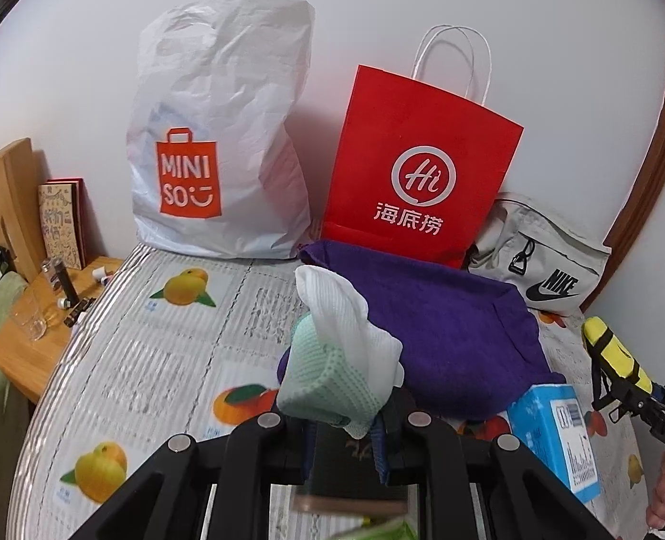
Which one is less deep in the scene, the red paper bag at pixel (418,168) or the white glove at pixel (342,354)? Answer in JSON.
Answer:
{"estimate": "white glove"}
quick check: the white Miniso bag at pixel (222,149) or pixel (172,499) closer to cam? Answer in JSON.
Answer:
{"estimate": "pixel (172,499)"}
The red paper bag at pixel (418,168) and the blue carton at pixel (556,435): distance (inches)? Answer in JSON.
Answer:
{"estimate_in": 13.8}
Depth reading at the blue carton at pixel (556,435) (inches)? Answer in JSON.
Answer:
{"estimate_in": 7.8}
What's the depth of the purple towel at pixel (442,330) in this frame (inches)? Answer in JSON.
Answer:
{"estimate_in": 14.2}
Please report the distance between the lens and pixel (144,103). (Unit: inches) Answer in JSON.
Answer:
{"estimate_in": 9.1}
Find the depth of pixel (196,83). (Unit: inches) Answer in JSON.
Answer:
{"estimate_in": 8.5}
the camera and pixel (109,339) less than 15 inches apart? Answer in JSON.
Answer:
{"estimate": true}
